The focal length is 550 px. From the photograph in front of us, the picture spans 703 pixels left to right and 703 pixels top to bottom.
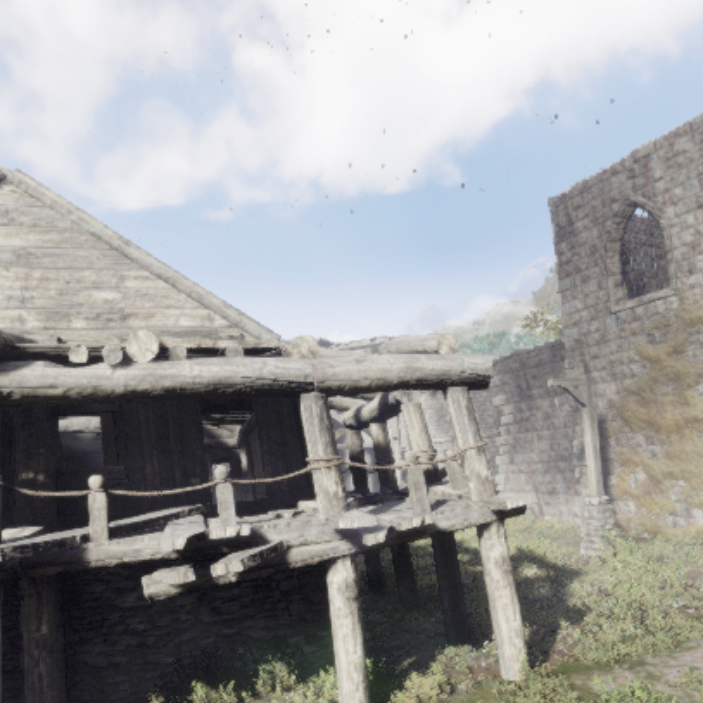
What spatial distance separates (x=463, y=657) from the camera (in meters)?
8.83

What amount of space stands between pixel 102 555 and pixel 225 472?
1.75 metres

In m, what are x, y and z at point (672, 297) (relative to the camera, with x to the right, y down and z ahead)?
(9.07, -1.40, 15.63)

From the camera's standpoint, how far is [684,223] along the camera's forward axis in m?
15.5

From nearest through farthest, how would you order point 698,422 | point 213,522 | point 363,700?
point 363,700 < point 213,522 < point 698,422

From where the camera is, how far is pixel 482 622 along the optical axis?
9862 mm

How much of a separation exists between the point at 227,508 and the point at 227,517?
0.11 meters

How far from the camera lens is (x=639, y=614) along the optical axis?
10226mm

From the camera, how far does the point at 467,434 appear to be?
27.7ft

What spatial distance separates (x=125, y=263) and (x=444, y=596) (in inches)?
330

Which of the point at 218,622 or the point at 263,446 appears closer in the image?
the point at 218,622

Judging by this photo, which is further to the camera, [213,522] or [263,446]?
[263,446]

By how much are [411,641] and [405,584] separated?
217 centimetres

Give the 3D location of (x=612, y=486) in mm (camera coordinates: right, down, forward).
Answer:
(8272, 4337, 16812)

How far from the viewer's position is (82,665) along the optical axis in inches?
311

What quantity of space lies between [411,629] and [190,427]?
5.96m

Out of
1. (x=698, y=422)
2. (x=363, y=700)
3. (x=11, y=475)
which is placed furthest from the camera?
(x=698, y=422)

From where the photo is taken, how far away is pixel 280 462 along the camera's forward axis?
9.65m

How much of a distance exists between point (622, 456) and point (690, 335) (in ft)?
13.3

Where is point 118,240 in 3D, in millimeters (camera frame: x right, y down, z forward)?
(-4046, -1829, 10123)

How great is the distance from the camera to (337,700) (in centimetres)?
759

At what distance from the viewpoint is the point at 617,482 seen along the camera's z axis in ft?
54.6

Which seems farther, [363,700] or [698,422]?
[698,422]
